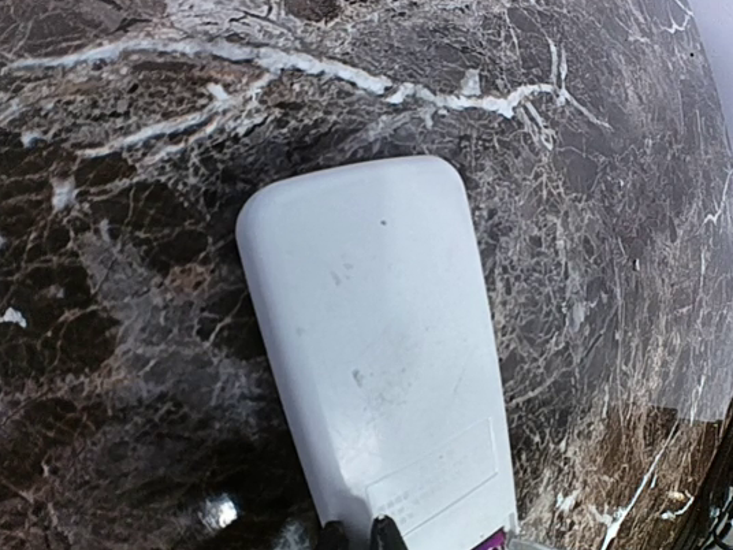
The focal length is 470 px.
(1) Estimate depth: the spot at pixel [118, 452].
Options: 0.04 meters | 0.08 meters
Solution: 0.08 meters
(2) closer one? the spot at pixel [677, 141] / the spot at pixel [479, 82]
Options: the spot at pixel [677, 141] | the spot at pixel [479, 82]
Solution: the spot at pixel [479, 82]
(3) How far do you reckon the spot at pixel [118, 452] is from the spot at pixel [677, 141]?
Options: 0.57 meters | 0.35 meters
Solution: 0.35 meters
(4) From where this photo was taken, how far away is the spot at pixel [278, 15]?
Options: 0.39 meters | 0.05 meters | 0.10 meters | 0.20 meters
Solution: 0.10 meters
(5) What is the depth value of the spot at pixel [375, 535]?
Options: 0.08 meters | 0.04 meters
Solution: 0.08 meters
(6) Estimate depth: the spot at pixel [289, 252].
Options: 0.08 meters | 0.04 meters | 0.18 meters
Solution: 0.08 meters
